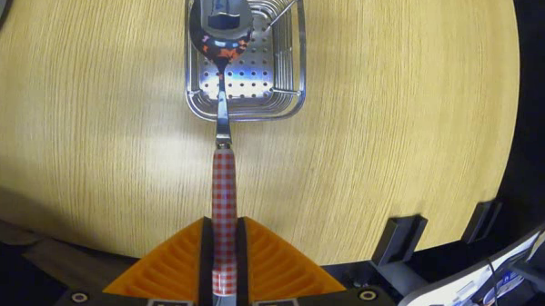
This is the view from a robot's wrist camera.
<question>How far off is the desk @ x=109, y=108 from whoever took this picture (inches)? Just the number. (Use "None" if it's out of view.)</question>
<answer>10.3</answer>
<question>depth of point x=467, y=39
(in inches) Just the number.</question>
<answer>11.5</answer>
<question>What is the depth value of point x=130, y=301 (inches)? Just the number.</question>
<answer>2.8</answer>
